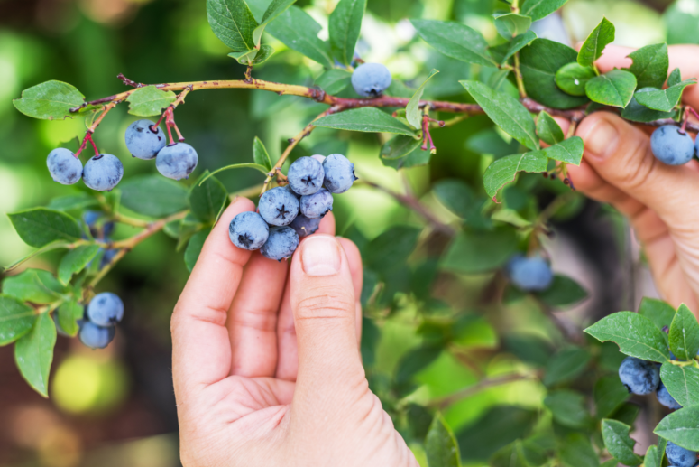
[request] Test: the ripe blue berry @ (371, 79) width greater than 1 inch? Yes or no?
[reply] No
[request] Test: the blueberry @ (672, 146) width greater than 1 inch? Yes or no?
[reply] No
[request] Before I go further, how long is the blueberry cluster @ (113, 167) in inches?
[reply] 1.9 inches
[request] Please tell me the depth of the ripe blue berry @ (371, 79) as seen from the camera. (Unit: inches)
[reply] 9.9 inches
